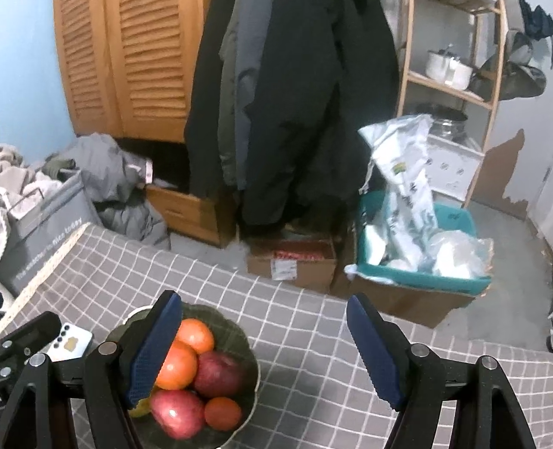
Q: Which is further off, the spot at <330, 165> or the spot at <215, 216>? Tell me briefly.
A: The spot at <215, 216>, it's more distant.
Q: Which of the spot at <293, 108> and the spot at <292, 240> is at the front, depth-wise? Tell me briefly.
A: That's the spot at <293, 108>.
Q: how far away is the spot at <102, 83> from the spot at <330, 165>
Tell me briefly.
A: About 82.0 cm, straight-line.
